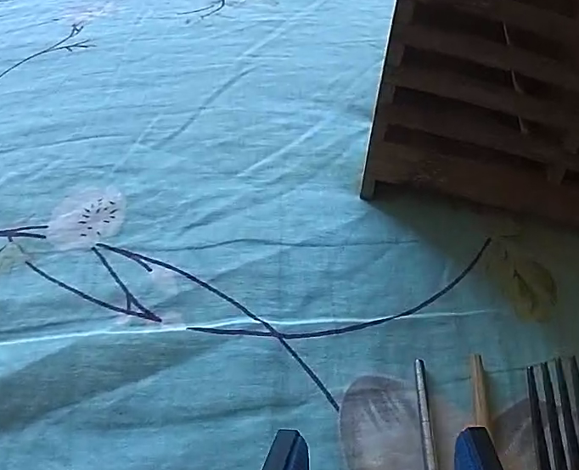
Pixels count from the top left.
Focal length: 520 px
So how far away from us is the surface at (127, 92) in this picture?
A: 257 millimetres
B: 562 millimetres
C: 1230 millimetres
A
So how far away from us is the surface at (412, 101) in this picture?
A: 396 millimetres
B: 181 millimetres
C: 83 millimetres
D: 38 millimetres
B
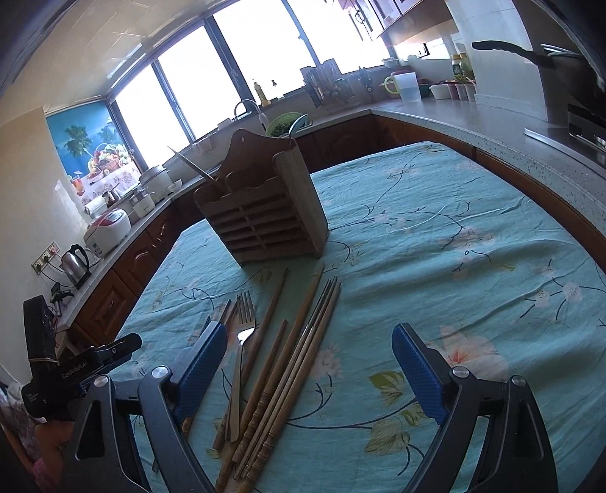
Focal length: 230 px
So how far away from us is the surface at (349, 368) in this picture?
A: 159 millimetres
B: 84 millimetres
A
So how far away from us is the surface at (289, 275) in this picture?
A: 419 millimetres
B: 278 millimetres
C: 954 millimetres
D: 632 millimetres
B
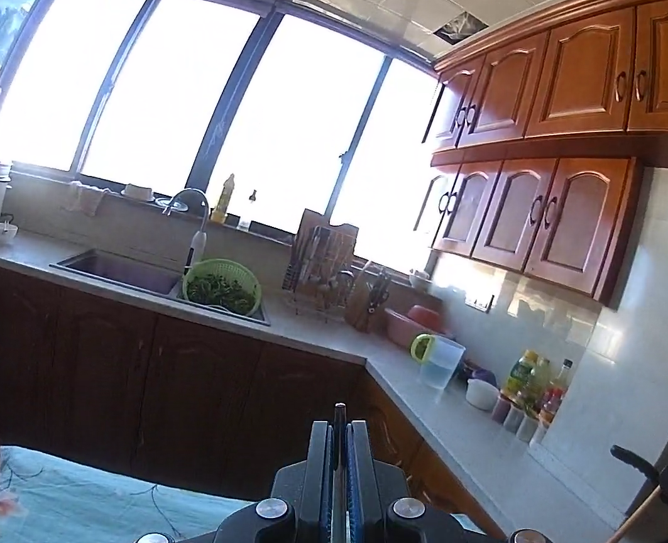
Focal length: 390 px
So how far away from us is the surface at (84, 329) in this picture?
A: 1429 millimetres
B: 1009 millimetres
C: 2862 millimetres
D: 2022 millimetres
B
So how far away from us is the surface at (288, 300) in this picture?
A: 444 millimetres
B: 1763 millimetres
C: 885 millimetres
B
